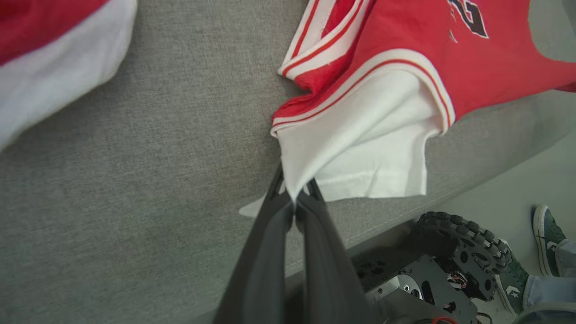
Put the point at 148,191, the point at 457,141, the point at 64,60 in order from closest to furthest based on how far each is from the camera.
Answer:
the point at 64,60 < the point at 148,191 < the point at 457,141

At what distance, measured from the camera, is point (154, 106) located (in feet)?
0.393

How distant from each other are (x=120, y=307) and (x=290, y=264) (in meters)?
0.104

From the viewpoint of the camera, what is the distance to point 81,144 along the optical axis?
107 mm

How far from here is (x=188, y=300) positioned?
0.425 ft

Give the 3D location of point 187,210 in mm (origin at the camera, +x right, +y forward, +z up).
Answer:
(-57, 126, -32)

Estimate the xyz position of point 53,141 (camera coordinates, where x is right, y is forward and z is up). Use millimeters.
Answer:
(-116, 103, 7)

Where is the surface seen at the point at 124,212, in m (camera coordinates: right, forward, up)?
(-0.086, 0.114, -0.030)

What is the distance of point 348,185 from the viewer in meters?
0.167

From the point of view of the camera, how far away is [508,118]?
242 millimetres

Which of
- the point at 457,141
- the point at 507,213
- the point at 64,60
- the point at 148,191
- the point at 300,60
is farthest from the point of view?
the point at 507,213

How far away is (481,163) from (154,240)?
30.6 centimetres

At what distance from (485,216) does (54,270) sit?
2.858ft

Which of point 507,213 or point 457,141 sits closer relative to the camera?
point 457,141

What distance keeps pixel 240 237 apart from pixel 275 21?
0.145 meters

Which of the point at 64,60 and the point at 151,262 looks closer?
the point at 64,60

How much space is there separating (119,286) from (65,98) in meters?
0.099

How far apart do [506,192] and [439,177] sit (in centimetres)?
73.3

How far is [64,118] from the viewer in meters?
0.105

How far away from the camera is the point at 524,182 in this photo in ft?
2.361

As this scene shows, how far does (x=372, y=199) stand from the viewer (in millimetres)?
176

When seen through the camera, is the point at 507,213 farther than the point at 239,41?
Yes

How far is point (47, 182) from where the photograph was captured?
102mm
